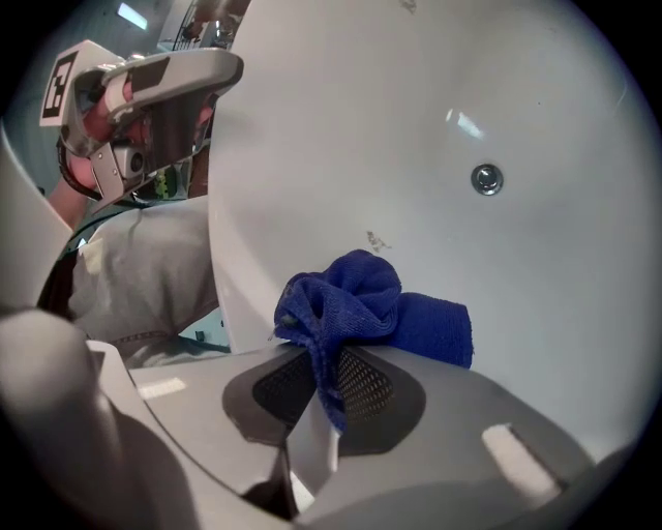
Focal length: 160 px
distance camera the spot at (389, 323) -> 9.5 cm
I want to know how far the spot at (303, 353) is from the camera. -> 8.3 cm
depth from camera for the spot at (274, 356) -> 7.4 cm
